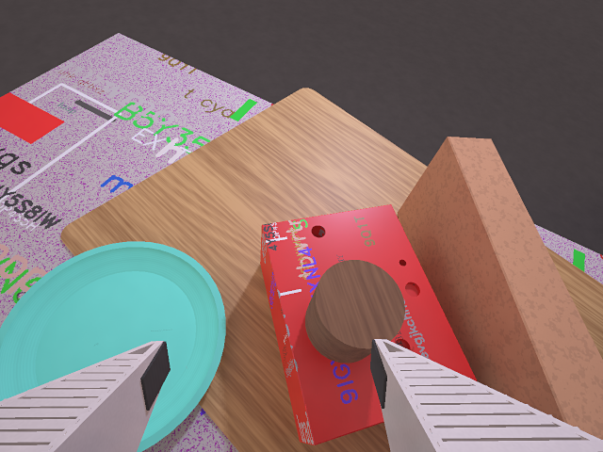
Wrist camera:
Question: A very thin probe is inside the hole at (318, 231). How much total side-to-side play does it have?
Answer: 1 cm.

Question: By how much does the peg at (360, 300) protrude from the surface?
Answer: 4 cm.

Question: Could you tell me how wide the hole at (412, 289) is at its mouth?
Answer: 1 cm.

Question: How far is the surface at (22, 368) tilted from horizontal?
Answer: 24°.

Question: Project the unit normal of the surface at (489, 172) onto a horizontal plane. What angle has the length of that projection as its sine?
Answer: 0°.

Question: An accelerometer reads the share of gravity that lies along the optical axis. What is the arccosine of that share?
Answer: 33°.

